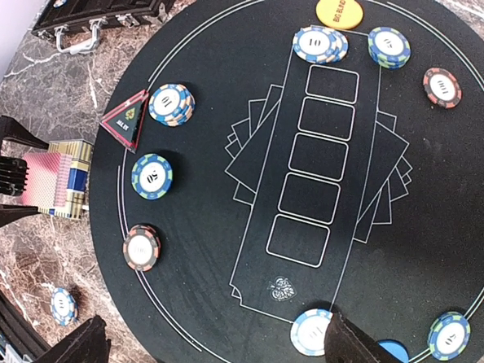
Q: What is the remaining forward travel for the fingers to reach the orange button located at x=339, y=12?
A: 0.218 meters
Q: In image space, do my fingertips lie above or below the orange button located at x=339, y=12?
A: below
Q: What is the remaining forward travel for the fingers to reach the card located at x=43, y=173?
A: 0.203 meters
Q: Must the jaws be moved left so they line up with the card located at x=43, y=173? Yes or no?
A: yes
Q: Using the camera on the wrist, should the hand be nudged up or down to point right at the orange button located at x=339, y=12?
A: up
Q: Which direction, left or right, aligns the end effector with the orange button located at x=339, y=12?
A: right
